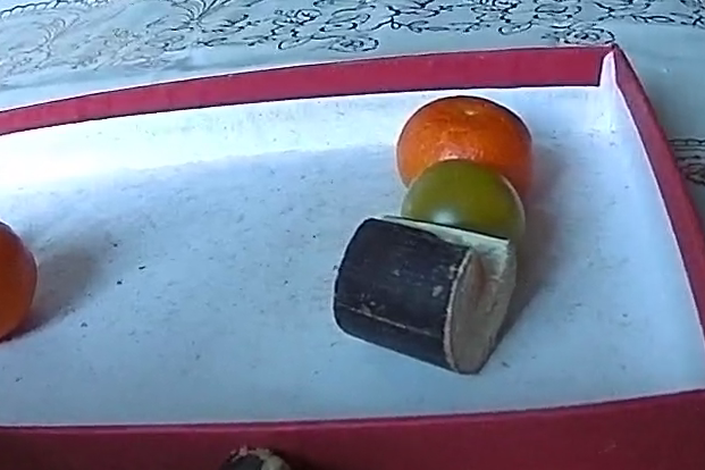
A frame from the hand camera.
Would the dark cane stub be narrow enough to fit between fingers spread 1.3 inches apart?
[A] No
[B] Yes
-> A
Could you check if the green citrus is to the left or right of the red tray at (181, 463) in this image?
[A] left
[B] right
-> B
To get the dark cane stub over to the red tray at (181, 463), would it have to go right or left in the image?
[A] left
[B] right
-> A
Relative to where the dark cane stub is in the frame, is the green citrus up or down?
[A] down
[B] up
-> B
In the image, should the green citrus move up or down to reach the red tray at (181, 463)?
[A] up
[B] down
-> B
